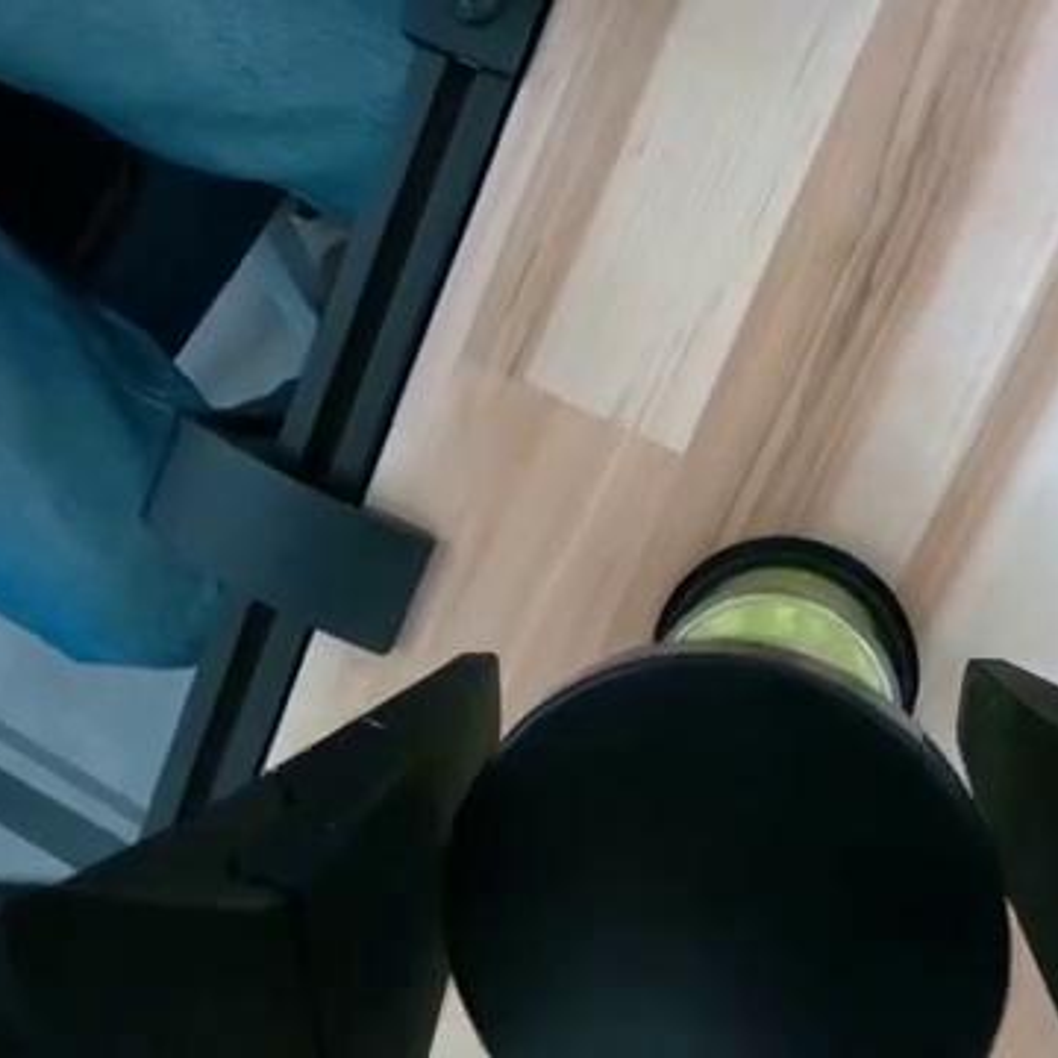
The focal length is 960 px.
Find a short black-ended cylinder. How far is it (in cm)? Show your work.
Pixel: (730, 865)
Edge pixels: (471, 796), (968, 796)
Size in pixels = 968 - 471 = 497 px
Actual size ≈ 3.9 cm
Distance from the camera = focal length × actual size / size in pixels = 960 × 3.9 / 497 = 7.5 cm
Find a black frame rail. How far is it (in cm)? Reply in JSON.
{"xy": [333, 442], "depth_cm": 18.4}
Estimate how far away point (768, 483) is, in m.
0.168
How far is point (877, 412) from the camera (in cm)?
16.3
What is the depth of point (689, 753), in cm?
7.4
